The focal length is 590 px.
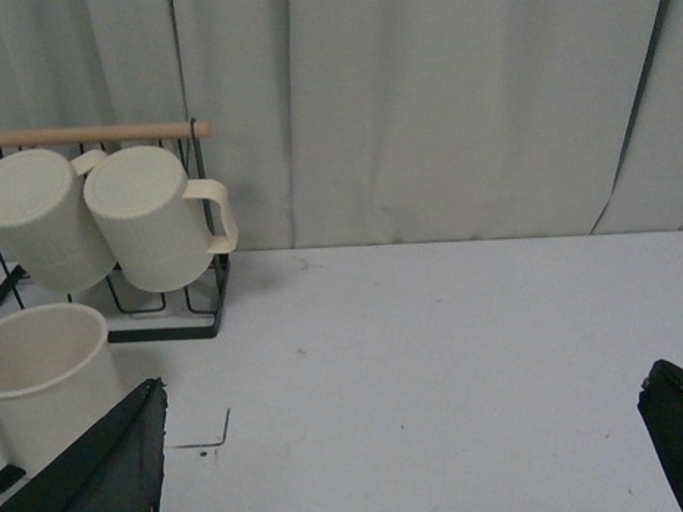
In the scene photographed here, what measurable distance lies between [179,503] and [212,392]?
0.10 m

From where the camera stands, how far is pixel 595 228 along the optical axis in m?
0.66

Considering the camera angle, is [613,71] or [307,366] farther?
[613,71]

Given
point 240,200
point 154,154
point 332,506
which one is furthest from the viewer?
point 240,200

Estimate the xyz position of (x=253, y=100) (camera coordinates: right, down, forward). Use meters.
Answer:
(-0.081, -0.142, 0.532)

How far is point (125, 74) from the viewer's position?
0.51m

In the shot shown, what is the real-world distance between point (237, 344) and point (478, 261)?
27.1cm

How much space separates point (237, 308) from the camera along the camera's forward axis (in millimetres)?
560

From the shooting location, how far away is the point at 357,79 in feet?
1.72

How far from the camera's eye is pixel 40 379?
42.6cm

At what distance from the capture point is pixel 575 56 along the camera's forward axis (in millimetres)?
524

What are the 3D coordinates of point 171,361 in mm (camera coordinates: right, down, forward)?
(-145, 90, 497)

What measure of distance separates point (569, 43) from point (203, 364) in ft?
1.40

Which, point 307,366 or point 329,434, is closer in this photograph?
point 329,434

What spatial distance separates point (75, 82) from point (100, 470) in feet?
1.70

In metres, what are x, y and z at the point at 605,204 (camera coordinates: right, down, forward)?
(0.286, -0.056, 0.634)

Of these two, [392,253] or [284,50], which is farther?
[392,253]

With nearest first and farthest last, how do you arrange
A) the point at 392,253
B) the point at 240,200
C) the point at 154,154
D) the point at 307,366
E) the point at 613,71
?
the point at 154,154
the point at 307,366
the point at 613,71
the point at 240,200
the point at 392,253

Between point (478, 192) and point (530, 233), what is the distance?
9.3 centimetres

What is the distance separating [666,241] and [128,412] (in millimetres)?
695

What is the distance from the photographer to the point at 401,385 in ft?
1.54

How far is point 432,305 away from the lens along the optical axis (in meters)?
0.56

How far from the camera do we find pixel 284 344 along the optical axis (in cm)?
51.4
